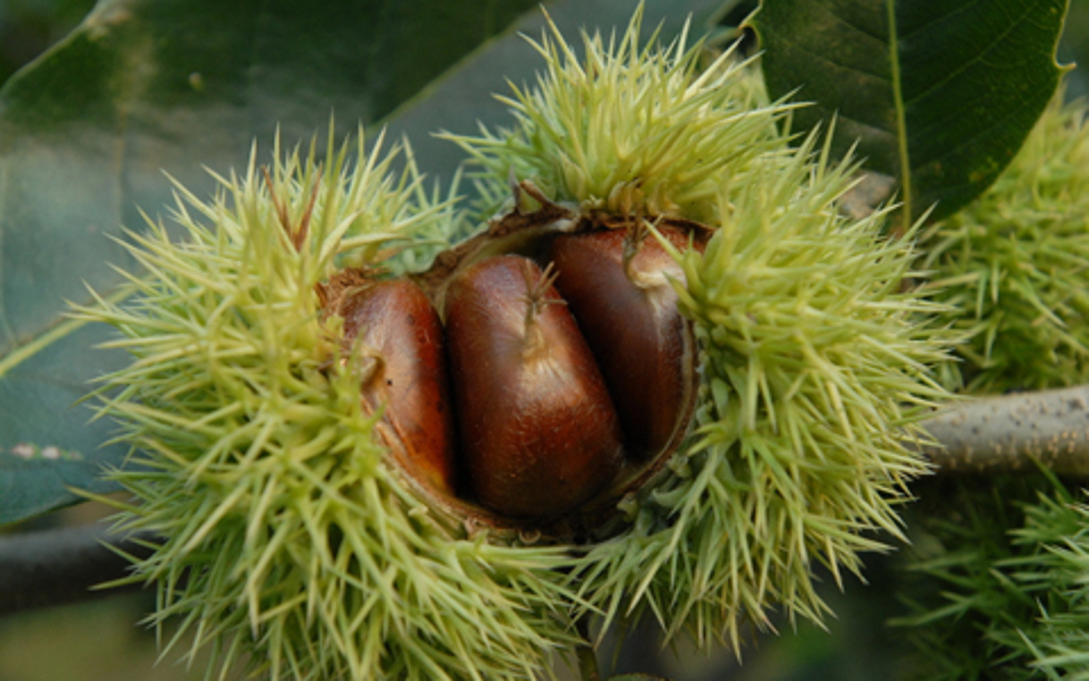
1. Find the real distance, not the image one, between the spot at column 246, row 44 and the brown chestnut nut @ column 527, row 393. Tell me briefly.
I get 75 millimeters.
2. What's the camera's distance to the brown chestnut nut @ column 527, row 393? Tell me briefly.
The depth is 131 millimeters.
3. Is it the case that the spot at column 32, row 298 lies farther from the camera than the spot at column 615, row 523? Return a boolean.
True
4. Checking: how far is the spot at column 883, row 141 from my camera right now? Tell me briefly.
About 159 millimeters from the camera.
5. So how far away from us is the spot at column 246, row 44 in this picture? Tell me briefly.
Roughly 174 millimeters.
